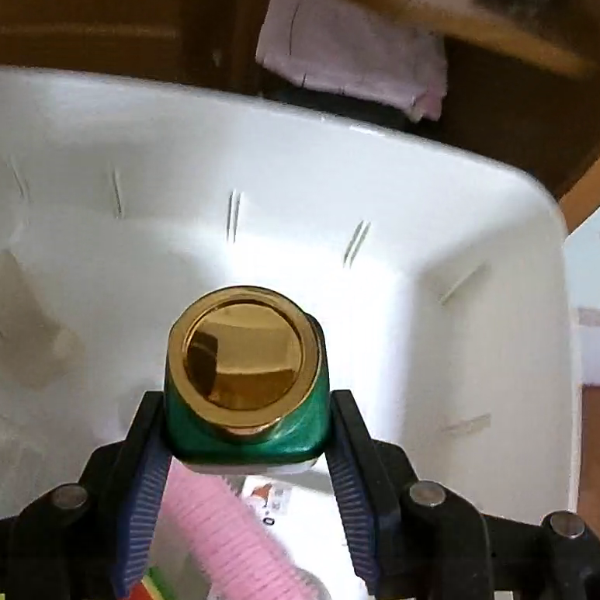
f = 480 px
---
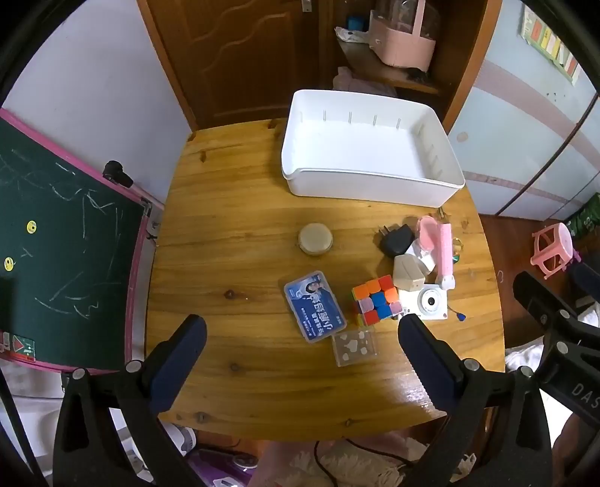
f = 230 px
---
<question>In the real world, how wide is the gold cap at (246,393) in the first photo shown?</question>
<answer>It measures about 0.029 m.</answer>
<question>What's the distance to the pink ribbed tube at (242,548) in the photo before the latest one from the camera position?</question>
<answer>About 0.133 m from the camera.</answer>
